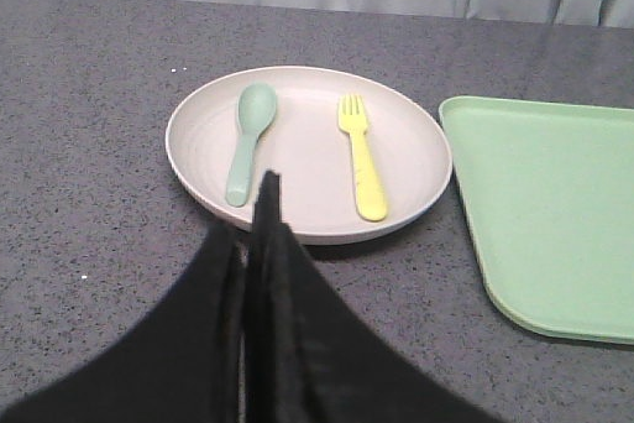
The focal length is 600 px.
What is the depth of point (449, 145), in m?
0.480
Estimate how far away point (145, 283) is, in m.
0.393
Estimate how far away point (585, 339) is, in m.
0.369
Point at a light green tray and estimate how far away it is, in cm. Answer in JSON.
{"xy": [554, 176], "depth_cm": 50.3}
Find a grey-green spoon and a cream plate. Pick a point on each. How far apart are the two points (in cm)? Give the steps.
Grey-green spoon: pixel (257, 105), depth ≈ 53.4 cm
Cream plate: pixel (303, 147), depth ≈ 51.6 cm
Offset across the image ≈ 5.3 cm
Depth offset = 53.4 - 51.6 = 1.8 cm
Total distance = √(offset across the image² + depth offset²) = √(5.3² + 1.8²) = 5.6 cm
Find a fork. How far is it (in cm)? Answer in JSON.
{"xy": [352, 123], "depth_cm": 53.3}
